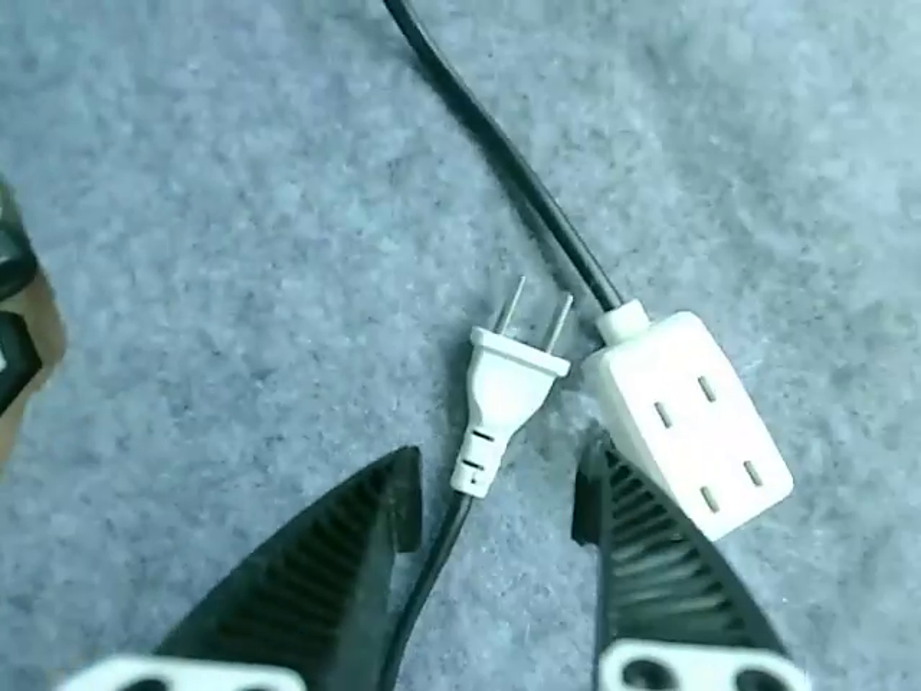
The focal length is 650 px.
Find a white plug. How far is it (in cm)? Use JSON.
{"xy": [507, 380], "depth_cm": 15.1}
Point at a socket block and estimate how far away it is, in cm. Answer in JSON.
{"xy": [690, 421], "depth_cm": 14.4}
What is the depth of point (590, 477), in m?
0.12
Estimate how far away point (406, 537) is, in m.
0.12
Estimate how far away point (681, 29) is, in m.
0.17
